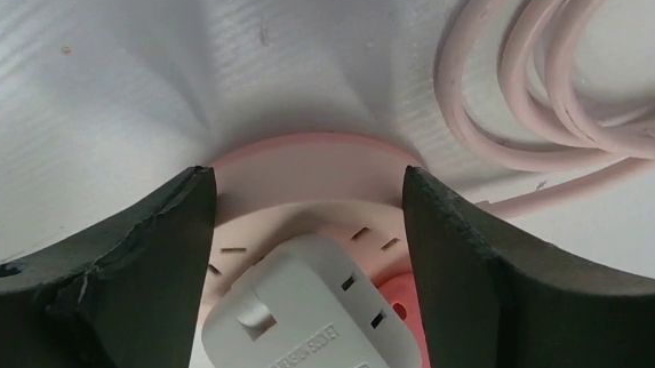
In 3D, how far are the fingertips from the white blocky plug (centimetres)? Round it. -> 4
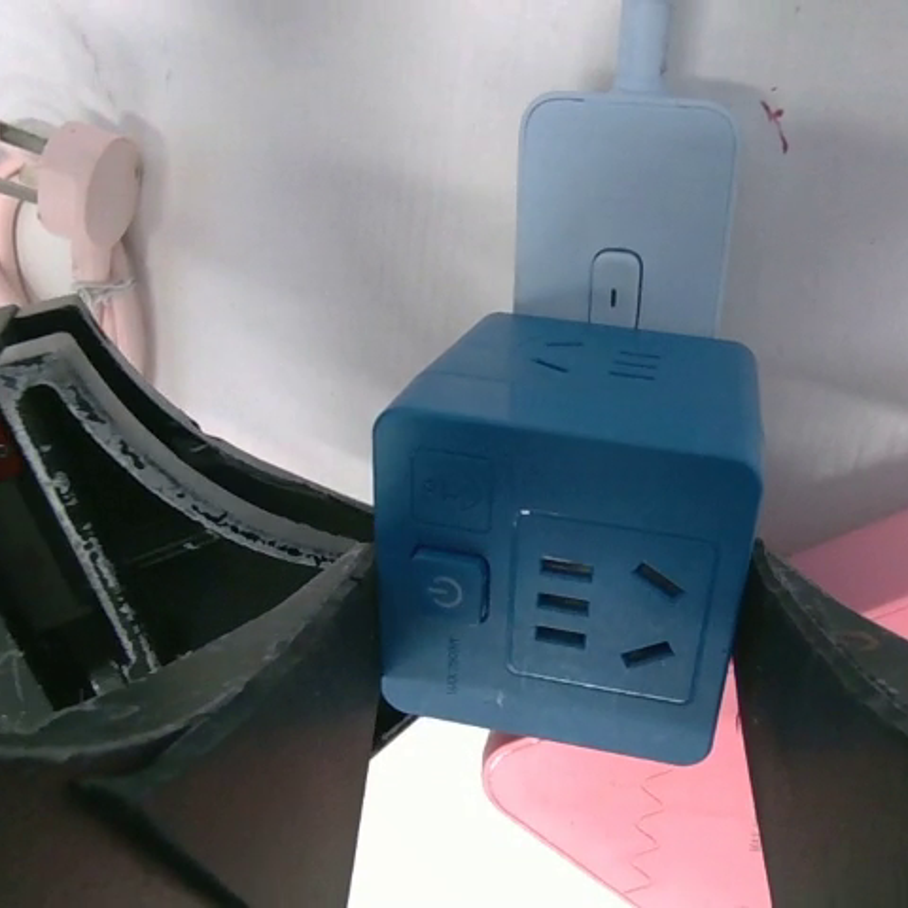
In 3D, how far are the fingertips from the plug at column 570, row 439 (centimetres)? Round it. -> 4
